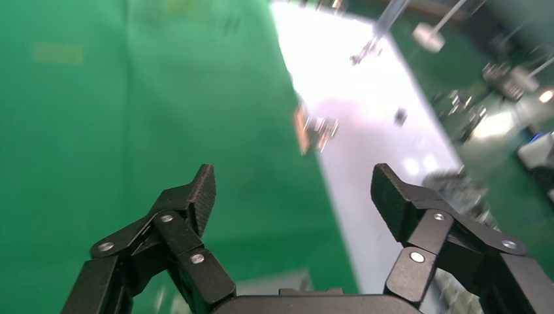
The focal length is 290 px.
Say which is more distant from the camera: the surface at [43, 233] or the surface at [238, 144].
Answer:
The surface at [238, 144]
